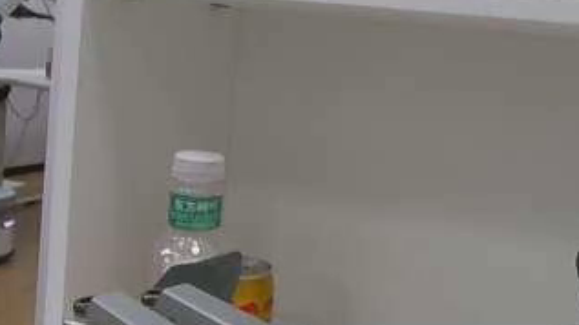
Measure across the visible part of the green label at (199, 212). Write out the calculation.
True size ≈ 3.8 cm
Opposite edges: (168, 210), (219, 214)
Size in pixels = √((219 − 168)² + (214 − 210)²) = 51 px
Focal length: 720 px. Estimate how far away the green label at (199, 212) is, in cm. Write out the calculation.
Distance = focal length × true size / size in pixels = 720 × 3.8 / 51 = 53.6 cm
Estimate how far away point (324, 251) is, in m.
0.742
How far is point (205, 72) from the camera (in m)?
0.711
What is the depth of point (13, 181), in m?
4.074
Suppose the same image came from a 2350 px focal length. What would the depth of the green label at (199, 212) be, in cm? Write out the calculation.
Distance = focal length × true size / size in pixels = 2350 × 3.8 / 51 = 175.1 cm
